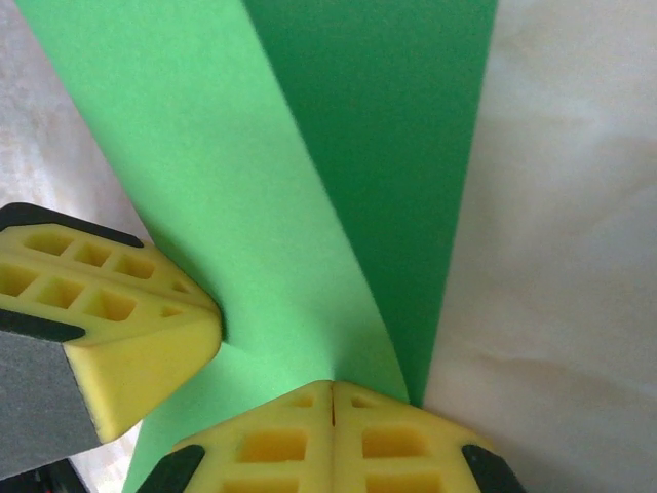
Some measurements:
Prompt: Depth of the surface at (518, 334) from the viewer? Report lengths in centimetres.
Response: About 6.4 centimetres

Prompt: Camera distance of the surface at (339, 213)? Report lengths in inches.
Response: About 3.0 inches

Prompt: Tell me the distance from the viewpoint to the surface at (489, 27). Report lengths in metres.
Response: About 0.058 metres

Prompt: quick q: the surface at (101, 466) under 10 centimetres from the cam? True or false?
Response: False

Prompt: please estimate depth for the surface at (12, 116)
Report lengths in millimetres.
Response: About 240 millimetres

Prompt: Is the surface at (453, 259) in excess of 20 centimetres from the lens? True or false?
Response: False

